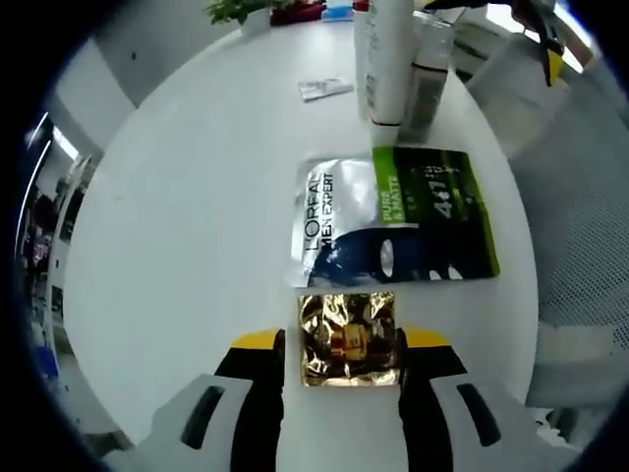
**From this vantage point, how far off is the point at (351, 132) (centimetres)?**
Its depth is about 17.9 cm.

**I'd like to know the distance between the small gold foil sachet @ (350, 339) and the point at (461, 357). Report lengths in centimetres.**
My estimate is 8.0 cm.

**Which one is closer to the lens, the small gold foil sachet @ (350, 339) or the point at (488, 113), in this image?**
The small gold foil sachet @ (350, 339), I think.

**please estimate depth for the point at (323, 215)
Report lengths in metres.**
Close to 0.150 m.

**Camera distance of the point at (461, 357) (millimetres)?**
Around 108 mm.

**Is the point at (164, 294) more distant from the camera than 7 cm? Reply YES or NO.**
YES

